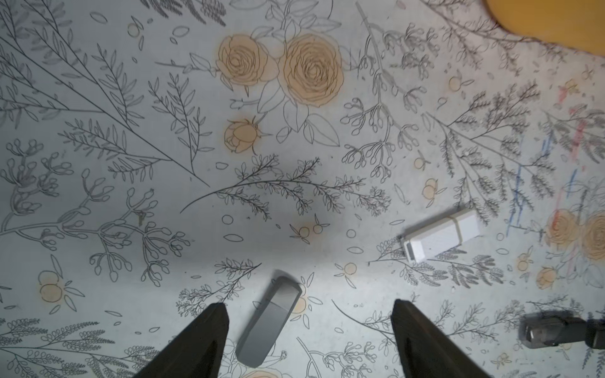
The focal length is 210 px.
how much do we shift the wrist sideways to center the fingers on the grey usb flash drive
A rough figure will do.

left by 21 mm

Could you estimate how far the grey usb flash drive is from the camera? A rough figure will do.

approx. 132 mm

